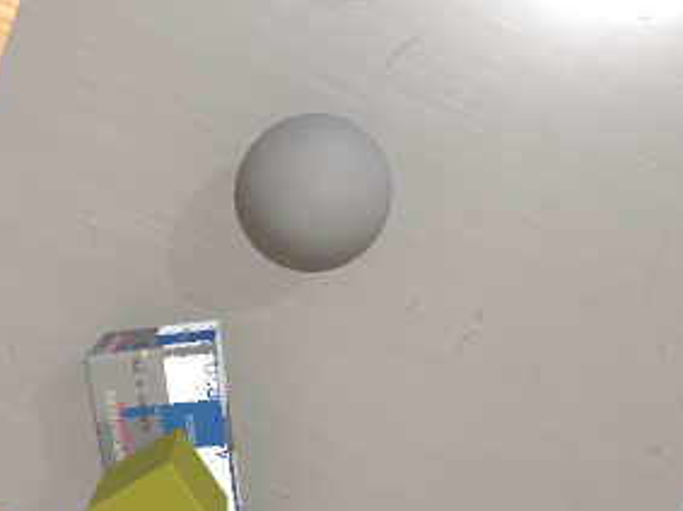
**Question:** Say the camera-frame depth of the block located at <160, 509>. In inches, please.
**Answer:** 6.1 inches.

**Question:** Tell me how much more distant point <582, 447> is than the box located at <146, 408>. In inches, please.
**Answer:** 2.2 inches.

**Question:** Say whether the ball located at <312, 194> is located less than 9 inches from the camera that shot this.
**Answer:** Yes.

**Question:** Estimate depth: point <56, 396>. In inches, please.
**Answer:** 8.1 inches.

